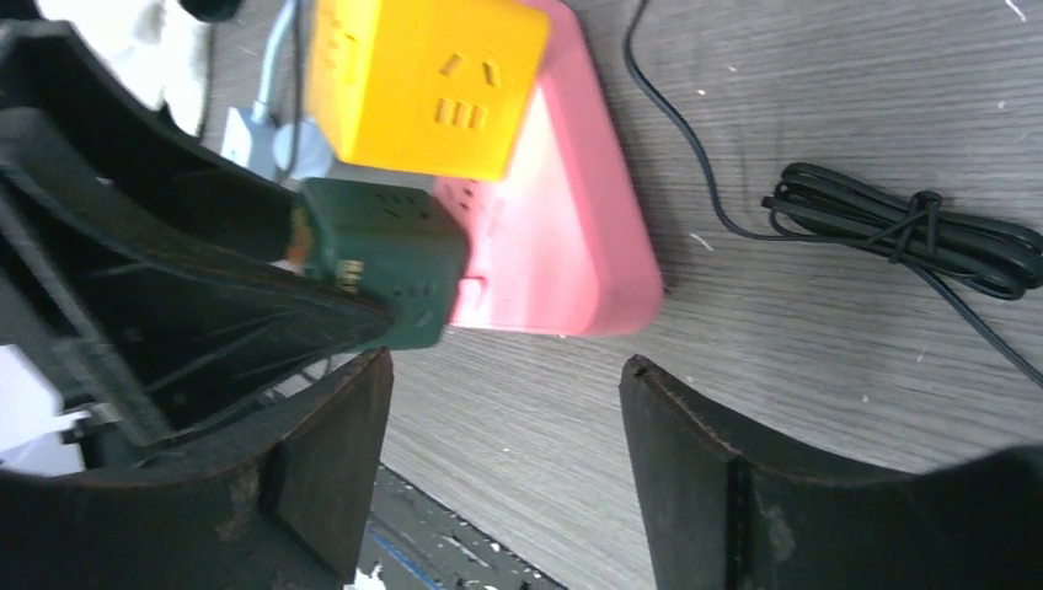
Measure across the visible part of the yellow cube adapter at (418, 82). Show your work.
True size ≈ 7.2 cm
Opposite edges: (310, 72), (531, 93)
Size in pixels = sqrt((531 - 310)^2 + (93 - 72)^2) = 222 px
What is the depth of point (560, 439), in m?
0.25
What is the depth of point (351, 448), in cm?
11.4
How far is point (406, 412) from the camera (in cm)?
34.0
